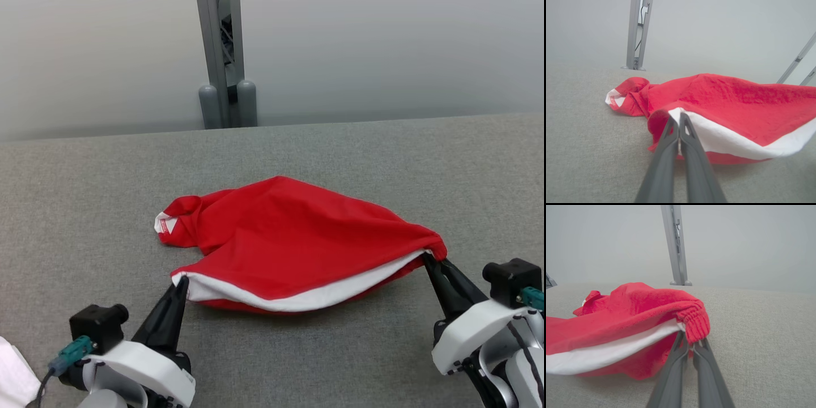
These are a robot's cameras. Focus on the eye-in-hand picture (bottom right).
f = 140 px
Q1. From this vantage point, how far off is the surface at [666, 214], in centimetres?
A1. approximately 54.3 cm

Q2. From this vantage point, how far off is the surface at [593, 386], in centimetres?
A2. approximately 18.4 cm

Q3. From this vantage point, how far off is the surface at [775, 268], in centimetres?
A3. approximately 52.5 cm

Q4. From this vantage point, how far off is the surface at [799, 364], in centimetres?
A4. approximately 17.4 cm

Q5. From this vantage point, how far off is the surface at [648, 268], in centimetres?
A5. approximately 71.3 cm

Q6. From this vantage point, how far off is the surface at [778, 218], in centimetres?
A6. approximately 43.4 cm

